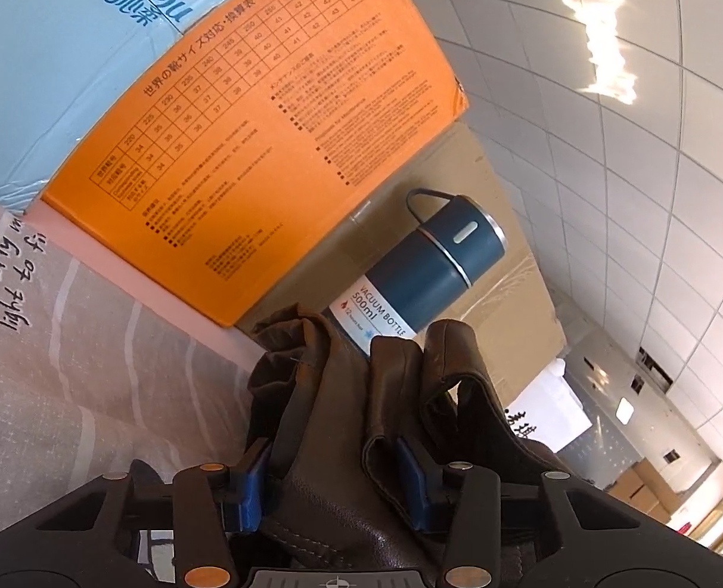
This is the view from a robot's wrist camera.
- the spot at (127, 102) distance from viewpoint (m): 0.233
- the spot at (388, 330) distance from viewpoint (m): 0.336
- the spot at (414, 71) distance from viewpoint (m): 0.309
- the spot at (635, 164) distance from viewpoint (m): 2.412
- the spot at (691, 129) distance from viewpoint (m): 1.726
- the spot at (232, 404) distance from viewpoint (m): 0.265
